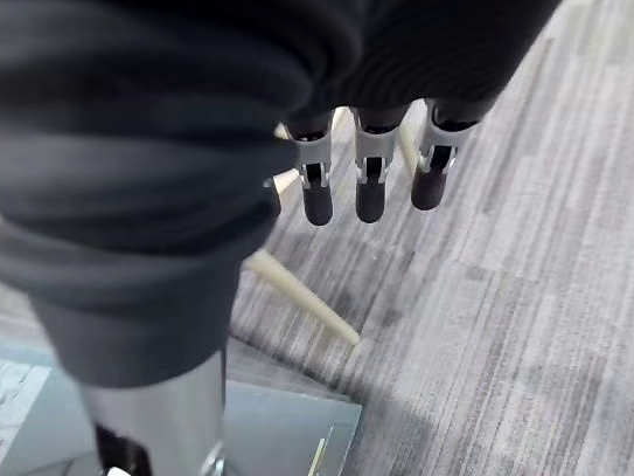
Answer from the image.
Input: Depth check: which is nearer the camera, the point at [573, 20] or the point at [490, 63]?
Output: The point at [490, 63].
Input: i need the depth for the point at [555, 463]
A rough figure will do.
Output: 49 centimetres.
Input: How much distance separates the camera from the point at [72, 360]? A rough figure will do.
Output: 7 centimetres.
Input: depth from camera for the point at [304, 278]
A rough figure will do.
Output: 79 centimetres.
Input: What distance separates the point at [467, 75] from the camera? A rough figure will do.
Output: 8 centimetres.
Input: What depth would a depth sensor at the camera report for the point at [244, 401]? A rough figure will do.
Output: 34 centimetres.
